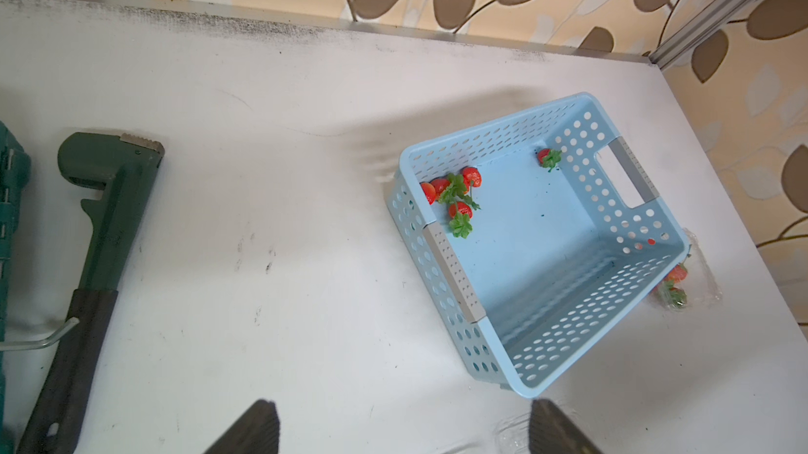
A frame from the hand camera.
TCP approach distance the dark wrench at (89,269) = 133 millimetres.
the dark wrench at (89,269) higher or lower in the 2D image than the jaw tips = Higher.
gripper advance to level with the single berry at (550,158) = 365 millimetres.
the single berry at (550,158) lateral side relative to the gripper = Right.
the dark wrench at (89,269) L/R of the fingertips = Left.
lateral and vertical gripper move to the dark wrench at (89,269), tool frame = Left: 224 millimetres and down: 40 millimetres.
